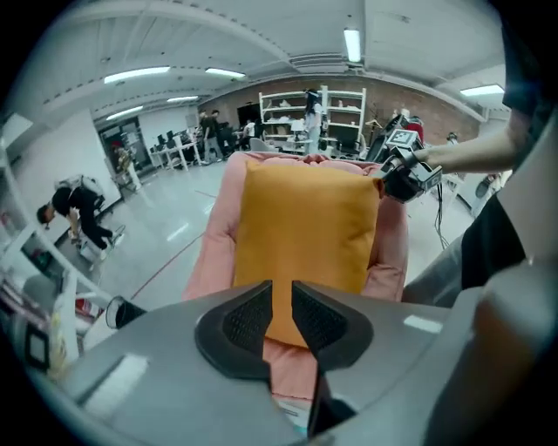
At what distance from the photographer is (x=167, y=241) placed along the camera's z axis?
49.54 inches

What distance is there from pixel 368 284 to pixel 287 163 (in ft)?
1.500

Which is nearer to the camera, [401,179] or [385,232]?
[401,179]

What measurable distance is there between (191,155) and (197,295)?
453.7cm

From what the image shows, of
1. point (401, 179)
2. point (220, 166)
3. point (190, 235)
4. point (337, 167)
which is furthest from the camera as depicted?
point (220, 166)

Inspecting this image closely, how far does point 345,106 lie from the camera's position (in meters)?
2.644

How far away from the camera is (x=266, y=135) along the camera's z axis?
3.855 meters

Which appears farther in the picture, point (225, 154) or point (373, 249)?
point (225, 154)

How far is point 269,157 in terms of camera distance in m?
0.475

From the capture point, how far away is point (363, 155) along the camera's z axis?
2.885m

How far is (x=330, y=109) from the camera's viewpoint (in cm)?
280.3

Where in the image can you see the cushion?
(305,226)

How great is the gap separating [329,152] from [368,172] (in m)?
3.423

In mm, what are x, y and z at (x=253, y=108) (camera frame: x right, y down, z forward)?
(-906, -3592, 3468)

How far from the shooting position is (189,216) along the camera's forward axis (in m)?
1.630

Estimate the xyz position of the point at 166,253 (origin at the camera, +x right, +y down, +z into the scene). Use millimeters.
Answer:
(-1235, 369, 1135)

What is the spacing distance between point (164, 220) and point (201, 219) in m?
0.664

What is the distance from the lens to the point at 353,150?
2.956m
